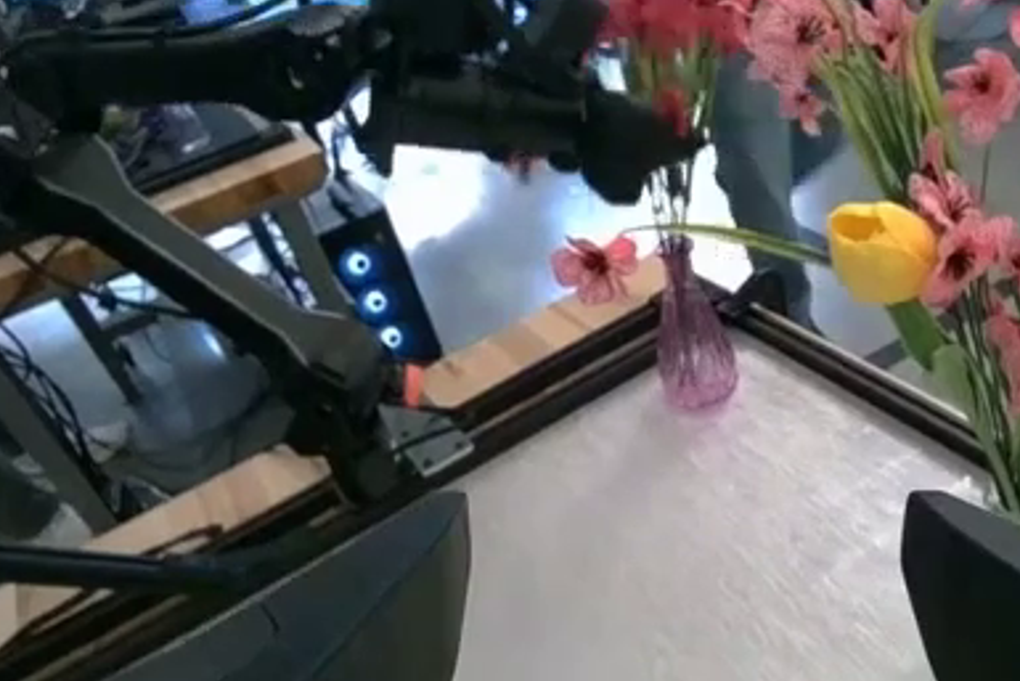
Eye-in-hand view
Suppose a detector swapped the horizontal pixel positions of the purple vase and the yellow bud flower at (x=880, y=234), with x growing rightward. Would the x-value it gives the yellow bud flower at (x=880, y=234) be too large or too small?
too small
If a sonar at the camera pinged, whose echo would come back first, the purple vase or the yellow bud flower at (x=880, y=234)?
the yellow bud flower
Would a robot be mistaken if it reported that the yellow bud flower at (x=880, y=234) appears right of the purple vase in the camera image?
no
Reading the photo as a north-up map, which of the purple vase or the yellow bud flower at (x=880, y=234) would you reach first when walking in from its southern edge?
the purple vase
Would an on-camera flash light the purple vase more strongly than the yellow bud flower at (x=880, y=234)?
no
